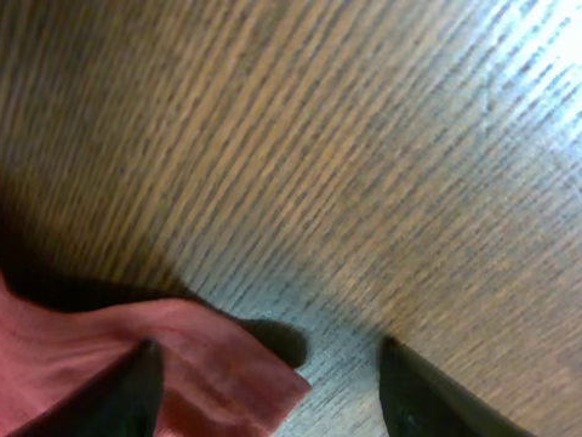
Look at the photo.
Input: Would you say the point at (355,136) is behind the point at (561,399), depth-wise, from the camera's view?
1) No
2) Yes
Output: 1
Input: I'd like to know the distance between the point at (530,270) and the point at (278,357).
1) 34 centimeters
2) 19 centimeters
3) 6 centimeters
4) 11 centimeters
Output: 3
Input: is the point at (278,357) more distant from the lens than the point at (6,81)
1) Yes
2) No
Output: 1
